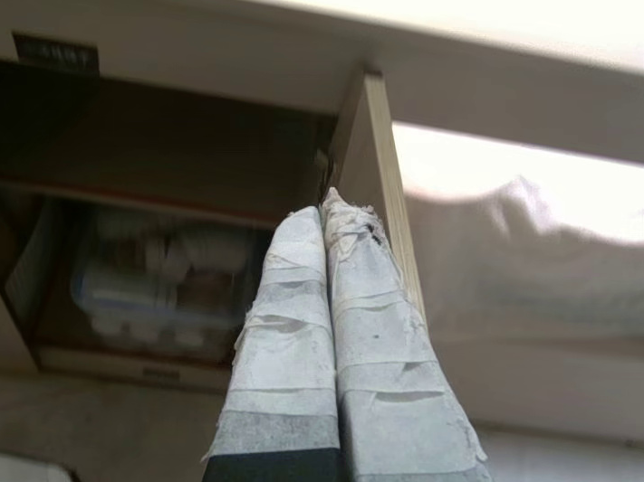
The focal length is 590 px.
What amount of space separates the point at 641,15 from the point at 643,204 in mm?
376

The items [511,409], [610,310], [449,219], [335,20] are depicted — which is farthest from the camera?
[511,409]

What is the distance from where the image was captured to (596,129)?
0.52 m

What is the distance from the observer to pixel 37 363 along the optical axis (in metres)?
1.07

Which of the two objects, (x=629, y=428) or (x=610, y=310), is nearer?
(x=610, y=310)

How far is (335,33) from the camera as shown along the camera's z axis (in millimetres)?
437

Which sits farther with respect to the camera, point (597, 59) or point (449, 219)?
point (449, 219)

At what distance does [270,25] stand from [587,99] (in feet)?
0.85

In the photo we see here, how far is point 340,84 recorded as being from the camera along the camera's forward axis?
0.48 meters

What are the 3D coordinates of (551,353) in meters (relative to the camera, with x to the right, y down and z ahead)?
(0.354, 0.175, 0.938)

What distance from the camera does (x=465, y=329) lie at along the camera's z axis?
2.921ft

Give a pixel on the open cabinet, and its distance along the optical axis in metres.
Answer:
(129,196), 0.813 metres

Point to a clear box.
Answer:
(156, 288)

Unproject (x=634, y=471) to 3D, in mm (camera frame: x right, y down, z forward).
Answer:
(658, 489, 1278)

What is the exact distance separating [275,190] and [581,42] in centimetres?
49.6

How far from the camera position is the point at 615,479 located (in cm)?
125.9

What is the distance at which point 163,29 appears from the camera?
0.44m

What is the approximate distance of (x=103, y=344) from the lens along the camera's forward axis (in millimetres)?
1068

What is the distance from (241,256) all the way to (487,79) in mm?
697
